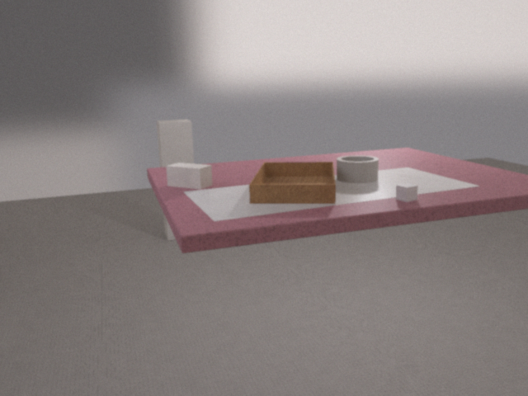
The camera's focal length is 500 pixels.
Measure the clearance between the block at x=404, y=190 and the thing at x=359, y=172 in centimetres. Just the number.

14.7

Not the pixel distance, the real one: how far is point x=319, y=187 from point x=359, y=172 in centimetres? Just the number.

20.3

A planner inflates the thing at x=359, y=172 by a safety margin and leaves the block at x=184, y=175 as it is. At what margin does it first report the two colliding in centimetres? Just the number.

29.1

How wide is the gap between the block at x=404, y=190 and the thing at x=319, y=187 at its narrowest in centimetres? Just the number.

11.8

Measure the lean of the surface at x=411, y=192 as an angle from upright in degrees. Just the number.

0

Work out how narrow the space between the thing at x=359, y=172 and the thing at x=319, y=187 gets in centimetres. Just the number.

0.8

